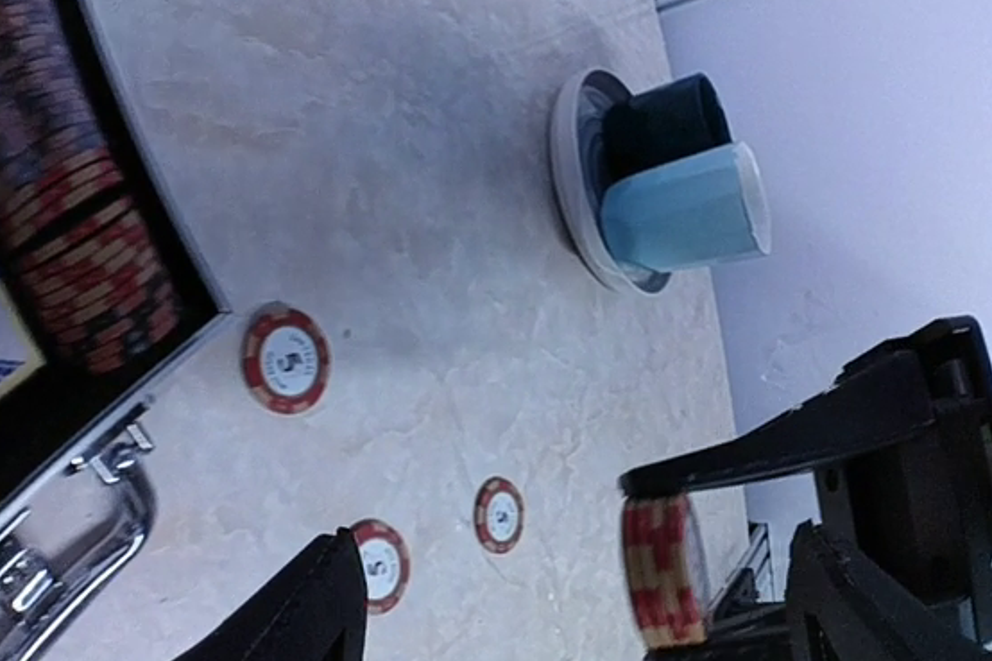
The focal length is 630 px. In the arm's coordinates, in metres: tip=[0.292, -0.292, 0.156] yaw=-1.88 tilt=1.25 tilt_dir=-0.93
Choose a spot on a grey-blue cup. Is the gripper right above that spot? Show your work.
Grey-blue cup: at (686, 203)
Where the gripper would land: (166, 517)
Offset right in the picture ≈ 0.265 m
Offset up in the picture ≈ 0.209 m
Picture right, in the arm's axes = (cos(yaw), sin(yaw)) = (cos(-1.88), sin(-1.88)) = (-0.304, -0.953)
Picture up, in the arm's axes = (-sin(yaw), cos(yaw)) = (0.953, -0.304)
Move = offset right * picture right + offset up * picture up = 0.265 * (-0.304, -0.953) + 0.209 * (0.953, -0.304) = (0.119, -0.316) m
Target = tip + move = (0.292, -0.292) + (0.119, -0.316) = (0.411, -0.608) m
Length of the move = sqrt(0.119^2 + (-0.316)^2) = 0.338 m
Lined up (within 0.02 m)? 0.338 >= 0.02, so no
